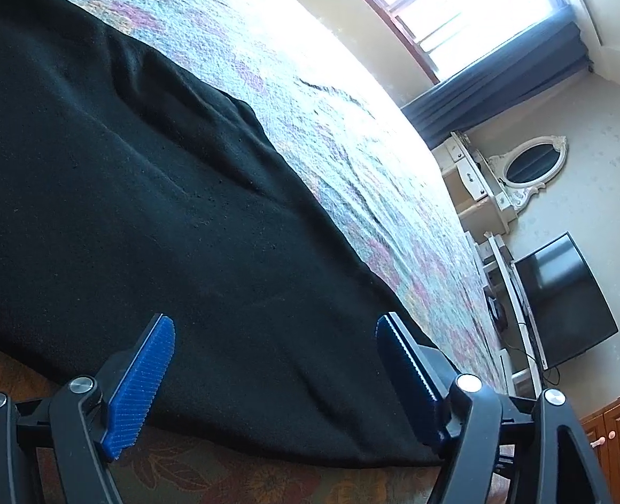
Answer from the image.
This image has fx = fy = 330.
the spot at (397, 353) distance from viewpoint (millimetres):
100
camera range to the black pants located at (87, 174) (millimetres):
113
direct distance the spot at (179, 335)–the black pants located at (87, 174) (millimetres):
80
